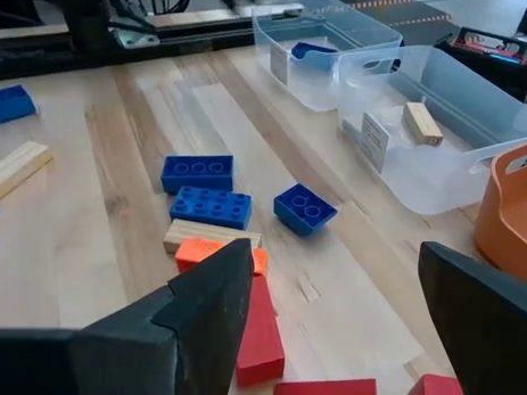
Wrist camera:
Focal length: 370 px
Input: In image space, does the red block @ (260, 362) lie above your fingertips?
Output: No.
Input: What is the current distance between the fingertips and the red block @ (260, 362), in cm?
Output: 14.2 centimetres.
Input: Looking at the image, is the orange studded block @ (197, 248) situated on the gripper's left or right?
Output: Left, judging by the image.
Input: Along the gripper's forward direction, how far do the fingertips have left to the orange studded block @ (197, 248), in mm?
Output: About 144 millimetres, forward only.
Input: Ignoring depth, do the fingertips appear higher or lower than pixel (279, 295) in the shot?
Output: In the shot, the fingertips appear higher than pixel (279, 295).
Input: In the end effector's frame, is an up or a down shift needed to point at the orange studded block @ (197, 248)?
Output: Shift down.
